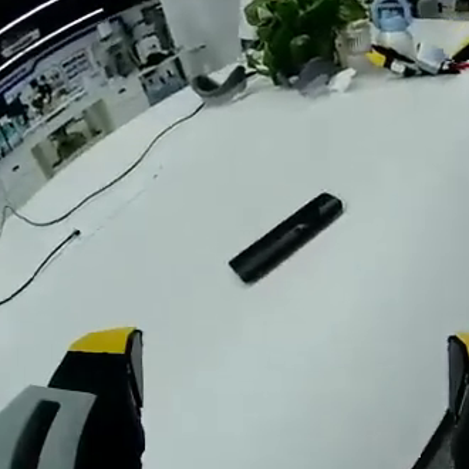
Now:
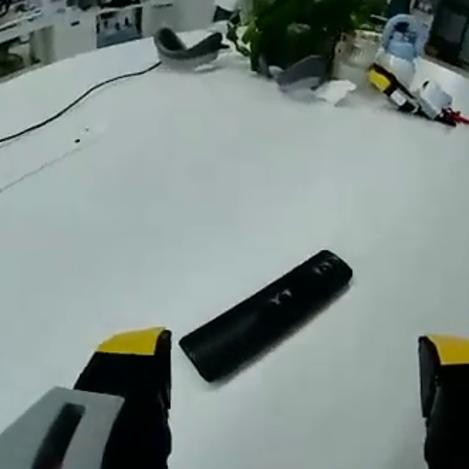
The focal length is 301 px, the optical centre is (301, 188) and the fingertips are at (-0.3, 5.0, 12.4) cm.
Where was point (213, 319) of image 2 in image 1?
[249, 247]
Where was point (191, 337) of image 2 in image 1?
[235, 258]
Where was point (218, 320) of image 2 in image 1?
[251, 248]
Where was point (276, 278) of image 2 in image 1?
[289, 216]
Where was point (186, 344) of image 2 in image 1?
[232, 262]
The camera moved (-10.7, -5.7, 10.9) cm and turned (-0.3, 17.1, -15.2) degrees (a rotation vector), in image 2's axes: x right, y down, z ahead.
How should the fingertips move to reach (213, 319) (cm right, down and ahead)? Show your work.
Match in image 1: (249, 247)
Lens distortion: too large to triangulate
Estimated depth ≈ 19.0 cm
Right of the camera ≈ -6.1 cm
Down from the camera ≈ 9.2 cm
From the fingertips = (right, down, depth) − fingertips = (-6.1, 9.2, 19.0) − (-0.3, 5.0, 12.4) = (-5.8, 4.2, 6.6) cm
Between the fingers? no
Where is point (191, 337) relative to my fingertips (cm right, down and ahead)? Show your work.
Match in image 1: (235, 258)
Lens distortion: too large to triangulate
Estimated depth ≈ 17.3 cm
Right of the camera ≈ -7.3 cm
Down from the camera ≈ 9.9 cm
From the fingertips = (right, down, depth) − fingertips = (-7.3, 9.9, 17.3) − (-0.3, 5.0, 12.4) = (-7.0, 4.9, 4.9) cm
Between the fingers? no
